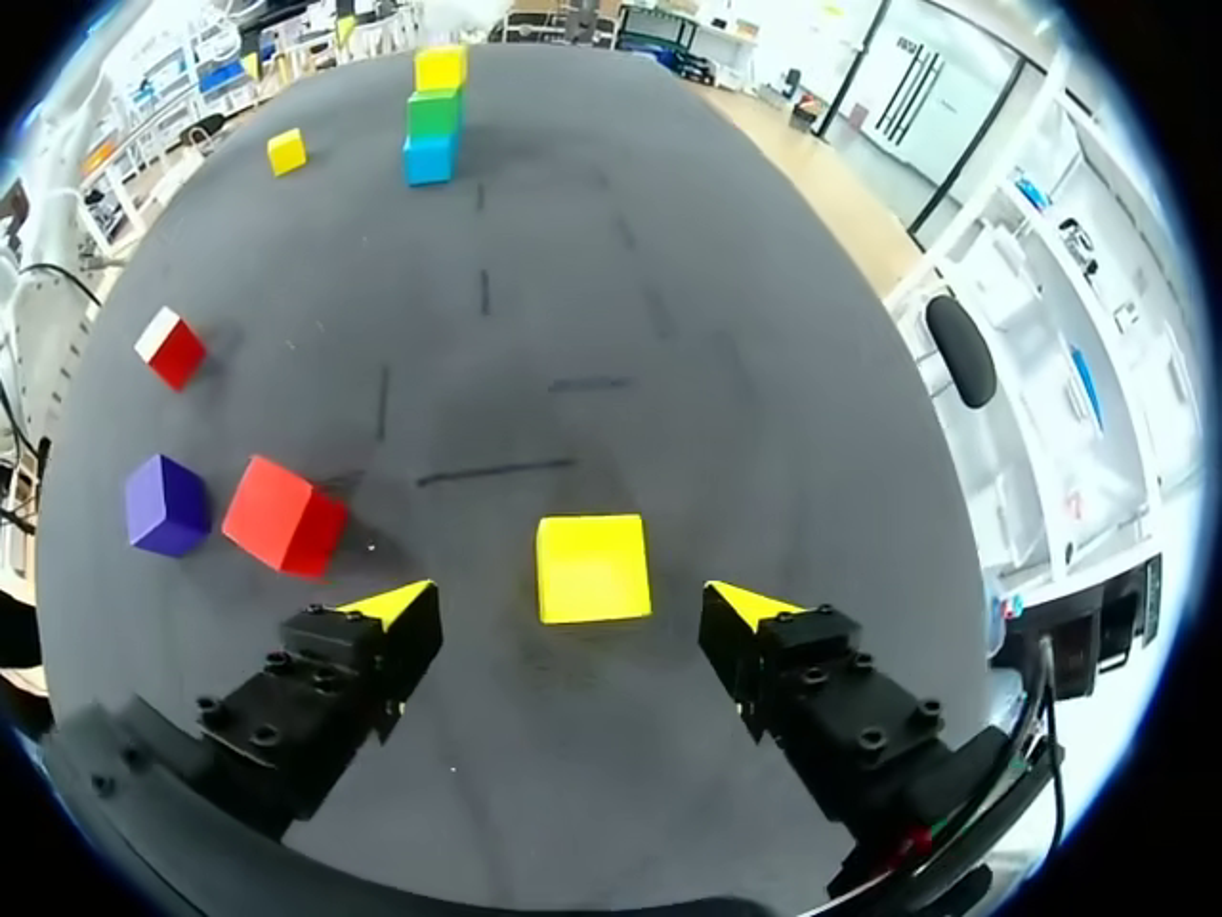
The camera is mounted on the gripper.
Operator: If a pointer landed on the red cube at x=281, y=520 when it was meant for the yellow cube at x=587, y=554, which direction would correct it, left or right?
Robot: right
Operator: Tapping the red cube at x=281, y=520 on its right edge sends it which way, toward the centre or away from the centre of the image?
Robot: away from the centre
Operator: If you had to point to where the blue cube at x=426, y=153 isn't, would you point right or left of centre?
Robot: right
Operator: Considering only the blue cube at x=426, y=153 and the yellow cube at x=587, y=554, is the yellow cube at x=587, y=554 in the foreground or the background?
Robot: the foreground
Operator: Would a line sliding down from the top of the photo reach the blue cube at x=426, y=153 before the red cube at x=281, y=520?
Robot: yes
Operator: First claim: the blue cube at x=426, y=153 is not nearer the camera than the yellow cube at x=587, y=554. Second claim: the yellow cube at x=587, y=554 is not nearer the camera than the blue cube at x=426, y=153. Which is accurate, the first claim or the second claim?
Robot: the first claim
